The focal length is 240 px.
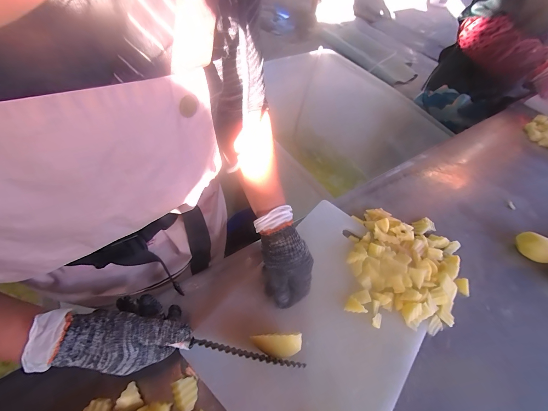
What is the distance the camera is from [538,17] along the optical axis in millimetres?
801

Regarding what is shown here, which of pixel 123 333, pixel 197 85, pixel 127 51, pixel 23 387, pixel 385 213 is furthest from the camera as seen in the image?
pixel 385 213

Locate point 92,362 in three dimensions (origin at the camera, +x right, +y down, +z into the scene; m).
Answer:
(-0.179, 0.154, 0.240)

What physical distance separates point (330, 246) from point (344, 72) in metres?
1.117

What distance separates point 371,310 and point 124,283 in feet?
1.183

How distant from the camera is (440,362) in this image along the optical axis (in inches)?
13.90

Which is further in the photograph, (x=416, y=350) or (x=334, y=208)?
(x=334, y=208)

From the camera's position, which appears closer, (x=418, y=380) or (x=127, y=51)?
(x=127, y=51)

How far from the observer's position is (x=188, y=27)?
0.158m

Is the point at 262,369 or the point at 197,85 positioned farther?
the point at 262,369

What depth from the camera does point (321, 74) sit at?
130.2 cm

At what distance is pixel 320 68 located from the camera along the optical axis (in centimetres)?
129.5

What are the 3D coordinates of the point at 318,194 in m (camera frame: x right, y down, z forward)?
(0.135, -0.034, 0.739)

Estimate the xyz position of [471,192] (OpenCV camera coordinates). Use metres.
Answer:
(0.453, -0.030, 0.558)

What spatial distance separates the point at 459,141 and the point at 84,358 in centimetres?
88.9

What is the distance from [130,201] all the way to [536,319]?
610 millimetres

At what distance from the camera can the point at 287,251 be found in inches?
12.59

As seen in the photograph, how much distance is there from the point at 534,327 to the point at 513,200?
0.284 metres

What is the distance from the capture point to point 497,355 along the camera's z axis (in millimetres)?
363

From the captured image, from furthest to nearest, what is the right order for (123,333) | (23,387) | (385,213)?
(385,213) > (23,387) > (123,333)

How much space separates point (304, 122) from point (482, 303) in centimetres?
121.3

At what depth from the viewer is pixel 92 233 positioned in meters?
0.187

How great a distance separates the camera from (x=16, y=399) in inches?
11.79
